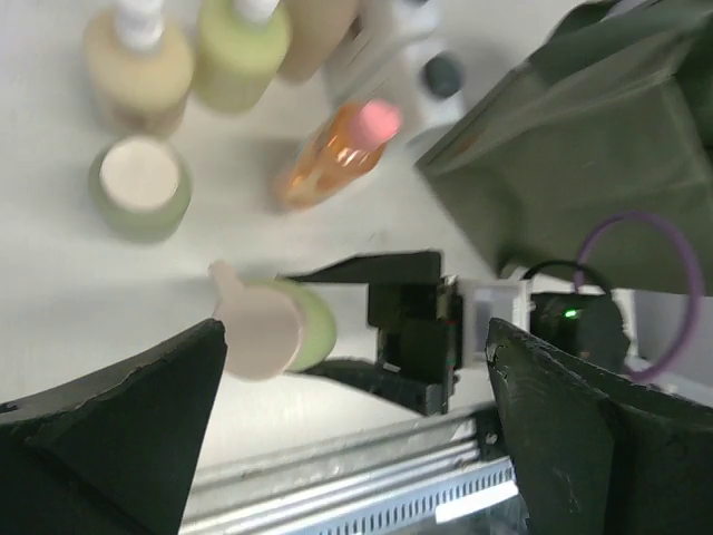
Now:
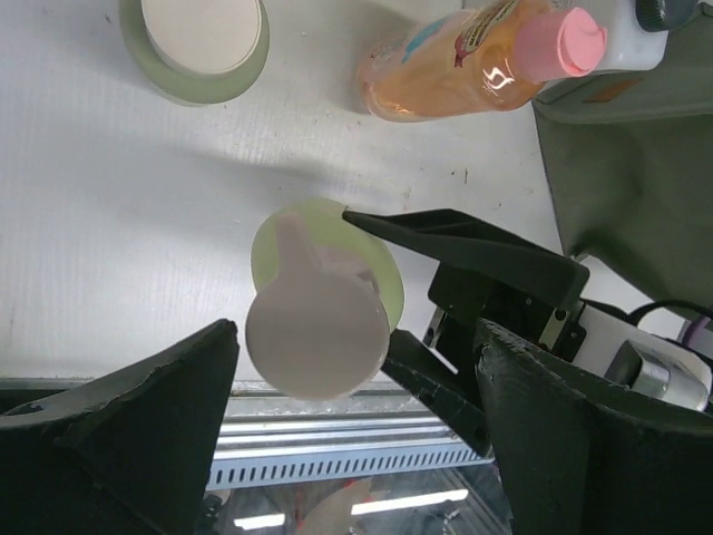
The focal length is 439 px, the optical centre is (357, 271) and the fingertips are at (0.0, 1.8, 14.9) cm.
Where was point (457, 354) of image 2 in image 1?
[395, 357]
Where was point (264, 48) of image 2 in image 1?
[187, 181]
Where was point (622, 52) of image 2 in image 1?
[431, 116]
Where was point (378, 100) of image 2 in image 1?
[286, 199]
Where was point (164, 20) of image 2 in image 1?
[114, 182]
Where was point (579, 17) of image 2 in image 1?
[375, 104]
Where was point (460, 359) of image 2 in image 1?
[399, 359]
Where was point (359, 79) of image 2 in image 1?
[272, 191]
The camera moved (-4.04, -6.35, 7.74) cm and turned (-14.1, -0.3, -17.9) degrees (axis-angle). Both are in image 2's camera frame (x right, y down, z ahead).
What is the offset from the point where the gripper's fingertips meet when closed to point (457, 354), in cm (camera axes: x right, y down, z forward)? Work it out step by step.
Same point in image 1: (395, 357)
Lens distortion: small
Corrected for the turn = (395, 357) rotated by (14.1, 0.3, 17.9) degrees = (385, 257)
Parallax in y = 257 - 354 = -97 px
Pixels from centre = 257 - 271 = -14 px
Depth = (focal length × move down - pixels from centre × move ahead) / parallax = (439 × (-6.35) - (-14) × 7.74) / (-97) = (-2787.65 - (-108.36)) / (-97) = -2679.29 / (-97) = 27.6 cm
Right of the camera = (x - centre x) × depth / focal length = (457 - 357) × 27.6 / 439 = 6.3 cm
Down from the camera = (y - centre y) × depth / focal length = (354 - 271) × 27.6 / 439 = 5.2 cm
Offset = (right, down, depth) - fingertips = (6.3, 5.2, 27.6) - (0.0, 1.8, 14.9) = (6.3, 3.4, 12.7) cm
Would closing now pinch that exact spot? no
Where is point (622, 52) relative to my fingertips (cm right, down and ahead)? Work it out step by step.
Same point in image 1: (431, 116)
Lens distortion: small
Corrected for the turn = (431, 116) rotated by (14.1, 0.3, 17.9) degrees = (510, 18)
Parallax in x = 510 - 622 = -112 px
Pixels from centre = 510 - 357 = 153 px
Depth = (focal length × move right - pixels from centre × move ahead) / parallax = (439 × (-4.04) - 153 × 7.74) / (-112) = (-1773.56 - 1184.22) / (-112) = -2957.78 / (-112) = 26.4 cm
Right of the camera ≈ 16.3 cm
Down from the camera ≈ -13.4 cm
Offset = (right, down, depth) - fingertips = (16.3, -13.4, 26.4) - (0.0, 1.8, 14.9) = (16.3, -15.2, 11.5) cm
Would closing now pinch that exact spot? no
